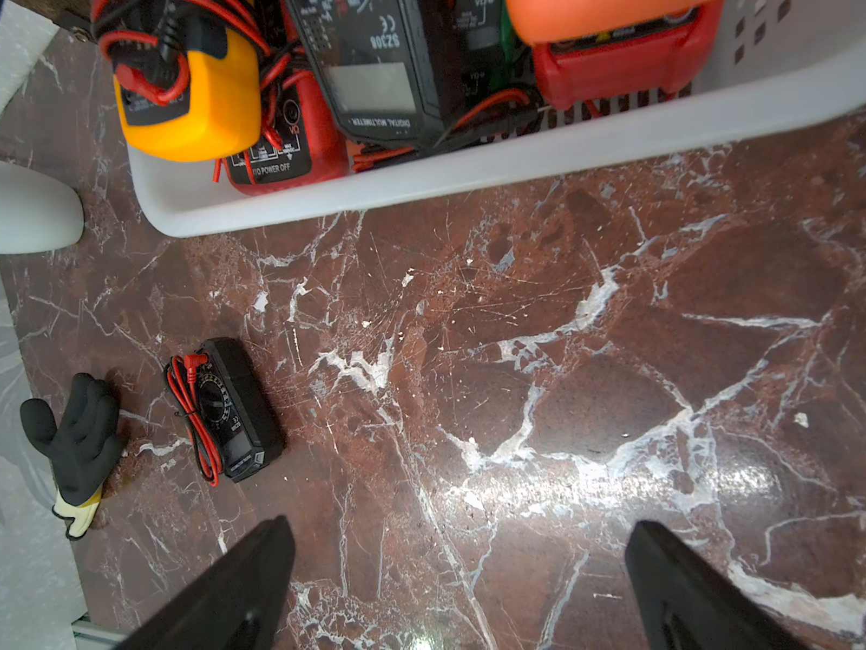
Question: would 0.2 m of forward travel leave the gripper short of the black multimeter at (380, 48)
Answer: no

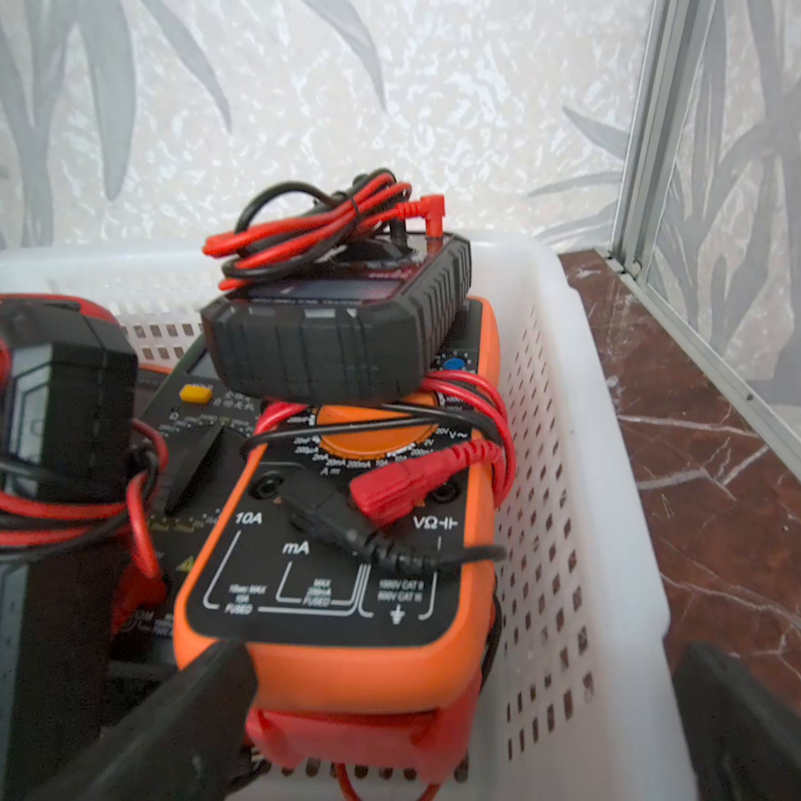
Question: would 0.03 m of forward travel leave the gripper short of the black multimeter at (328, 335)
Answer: yes

